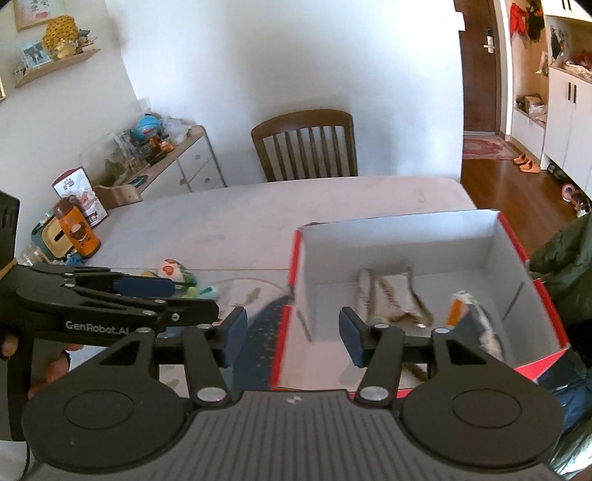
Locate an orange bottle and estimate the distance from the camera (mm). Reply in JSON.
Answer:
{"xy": [76, 231], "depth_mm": 615}

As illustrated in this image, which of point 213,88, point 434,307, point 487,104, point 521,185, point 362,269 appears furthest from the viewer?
point 487,104

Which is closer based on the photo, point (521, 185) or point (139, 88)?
point (139, 88)

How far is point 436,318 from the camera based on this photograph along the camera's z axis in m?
0.32

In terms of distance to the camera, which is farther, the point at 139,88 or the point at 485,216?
the point at 139,88

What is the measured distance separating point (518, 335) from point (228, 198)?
0.67 m

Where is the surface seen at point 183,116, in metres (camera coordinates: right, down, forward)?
(-0.576, -0.688, 1.262)

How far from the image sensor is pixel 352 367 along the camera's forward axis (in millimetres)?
306

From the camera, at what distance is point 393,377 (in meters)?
0.06

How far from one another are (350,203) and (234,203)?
287 millimetres

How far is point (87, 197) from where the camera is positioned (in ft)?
2.52

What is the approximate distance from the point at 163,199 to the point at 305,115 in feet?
2.21

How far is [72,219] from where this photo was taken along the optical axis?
0.60 meters

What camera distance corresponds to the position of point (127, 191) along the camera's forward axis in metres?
0.86

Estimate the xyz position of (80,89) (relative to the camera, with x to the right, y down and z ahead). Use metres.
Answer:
(-0.978, -0.722, 0.826)

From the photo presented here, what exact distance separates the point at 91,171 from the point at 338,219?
1.03 metres

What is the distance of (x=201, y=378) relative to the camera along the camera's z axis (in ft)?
0.20

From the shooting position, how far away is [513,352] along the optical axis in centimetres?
24.5

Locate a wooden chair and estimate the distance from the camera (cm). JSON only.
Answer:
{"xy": [305, 148], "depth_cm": 121.3}
